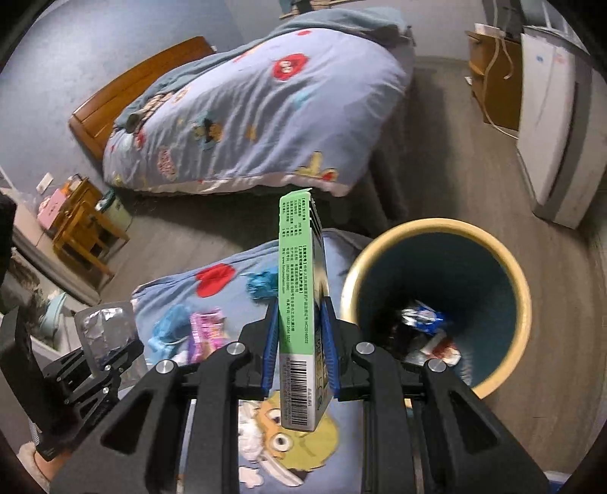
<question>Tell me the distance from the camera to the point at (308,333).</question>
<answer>About 10.3 cm.</answer>
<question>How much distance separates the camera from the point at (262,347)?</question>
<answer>Its depth is about 8.4 cm.</answer>
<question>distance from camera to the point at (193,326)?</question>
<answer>Close to 33.5 cm.</answer>
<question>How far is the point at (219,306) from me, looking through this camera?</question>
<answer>38.2 cm from the camera.</answer>
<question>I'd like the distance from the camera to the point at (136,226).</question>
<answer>Around 127.0 cm.</answer>
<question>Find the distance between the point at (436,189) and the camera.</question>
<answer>Roughly 66.3 cm.</answer>
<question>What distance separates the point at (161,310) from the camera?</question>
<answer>About 42.2 cm.</answer>
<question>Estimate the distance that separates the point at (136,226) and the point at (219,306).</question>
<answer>Best guess: 132.0 cm.</answer>
